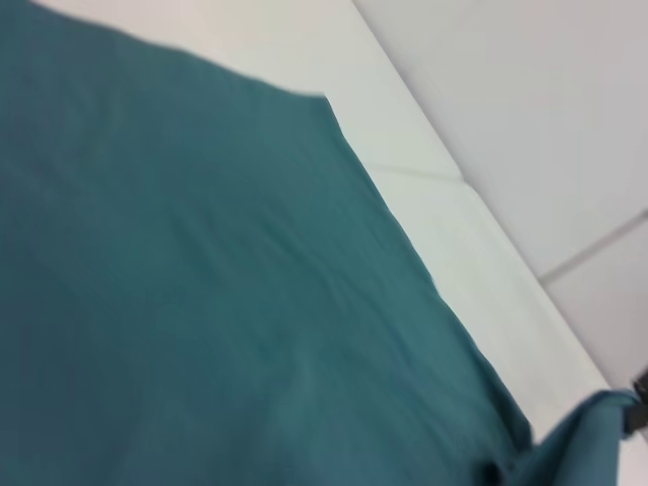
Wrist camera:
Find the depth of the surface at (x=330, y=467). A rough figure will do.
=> 374 mm
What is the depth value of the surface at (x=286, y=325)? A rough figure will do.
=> 425 mm
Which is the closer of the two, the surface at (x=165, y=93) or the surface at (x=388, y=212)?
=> The surface at (x=165, y=93)
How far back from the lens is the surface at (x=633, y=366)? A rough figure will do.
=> 779 mm
